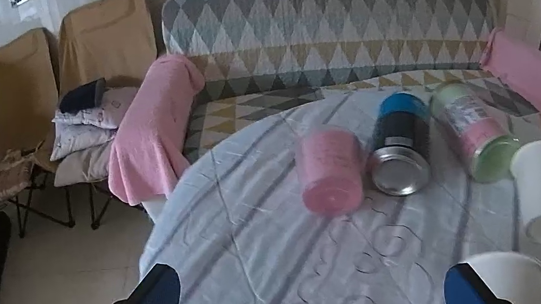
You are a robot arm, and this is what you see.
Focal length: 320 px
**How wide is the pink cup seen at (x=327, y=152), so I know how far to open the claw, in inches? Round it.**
About 2 in.

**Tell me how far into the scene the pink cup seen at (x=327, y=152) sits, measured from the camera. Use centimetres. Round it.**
About 28 cm.

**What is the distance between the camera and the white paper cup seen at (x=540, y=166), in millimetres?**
About 249 mm.

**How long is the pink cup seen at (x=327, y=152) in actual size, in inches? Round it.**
About 3 in.

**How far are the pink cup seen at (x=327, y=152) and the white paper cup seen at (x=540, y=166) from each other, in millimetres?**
About 209 mm.

